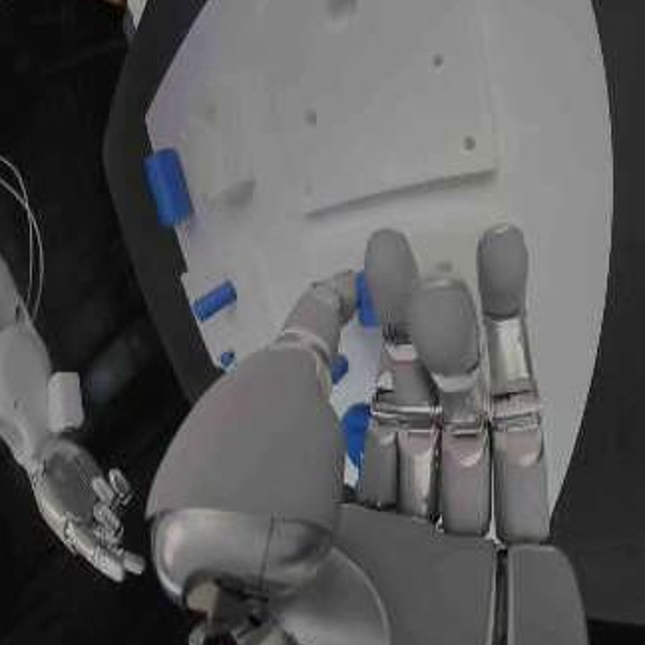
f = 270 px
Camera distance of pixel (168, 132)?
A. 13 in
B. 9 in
B
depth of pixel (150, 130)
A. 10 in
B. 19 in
A
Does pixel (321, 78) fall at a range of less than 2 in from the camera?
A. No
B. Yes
A
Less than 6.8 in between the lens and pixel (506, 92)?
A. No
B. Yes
B
